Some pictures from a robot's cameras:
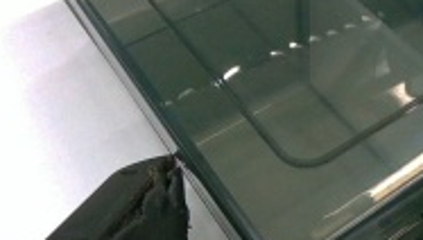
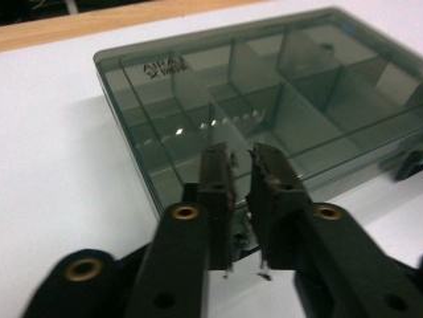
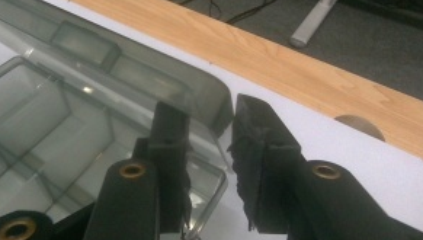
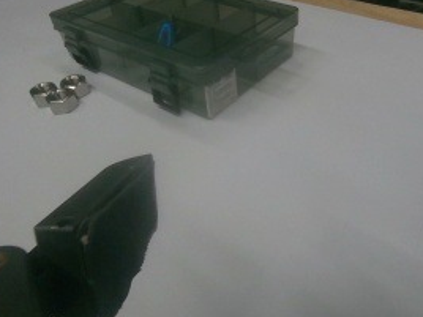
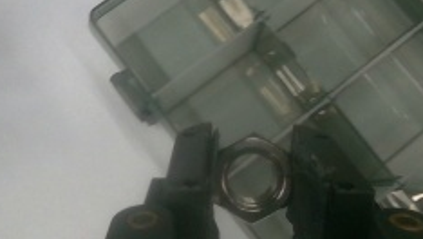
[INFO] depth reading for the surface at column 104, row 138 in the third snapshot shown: 23.5 centimetres
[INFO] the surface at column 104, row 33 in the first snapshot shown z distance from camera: 11.5 centimetres
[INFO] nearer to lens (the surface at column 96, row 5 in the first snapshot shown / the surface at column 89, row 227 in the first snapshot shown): the surface at column 89, row 227 in the first snapshot shown
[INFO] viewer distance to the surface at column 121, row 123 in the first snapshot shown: 15.6 centimetres
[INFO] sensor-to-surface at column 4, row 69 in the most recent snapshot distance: 21.6 centimetres
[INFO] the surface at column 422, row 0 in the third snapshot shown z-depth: 165.3 centimetres
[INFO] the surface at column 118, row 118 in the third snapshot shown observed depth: 23.2 centimetres
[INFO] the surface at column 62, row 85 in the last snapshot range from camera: 21.5 centimetres
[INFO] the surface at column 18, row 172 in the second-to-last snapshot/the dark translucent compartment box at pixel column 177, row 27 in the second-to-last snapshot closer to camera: the surface at column 18, row 172 in the second-to-last snapshot
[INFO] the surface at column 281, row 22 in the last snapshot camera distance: 21.4 centimetres
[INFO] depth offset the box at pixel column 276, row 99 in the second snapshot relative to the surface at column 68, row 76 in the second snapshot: -5.6 centimetres
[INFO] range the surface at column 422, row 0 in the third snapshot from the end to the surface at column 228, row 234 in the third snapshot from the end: 189.3 centimetres
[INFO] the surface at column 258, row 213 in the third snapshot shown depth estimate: 8.1 centimetres
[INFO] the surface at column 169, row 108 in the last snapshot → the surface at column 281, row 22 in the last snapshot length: 7.6 centimetres
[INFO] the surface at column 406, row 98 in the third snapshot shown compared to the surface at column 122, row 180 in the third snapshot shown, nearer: the surface at column 122, row 180 in the third snapshot shown
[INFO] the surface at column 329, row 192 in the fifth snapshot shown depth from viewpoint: 6.8 centimetres
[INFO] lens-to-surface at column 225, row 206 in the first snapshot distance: 8.3 centimetres
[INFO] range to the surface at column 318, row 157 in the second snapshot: 13.1 centimetres
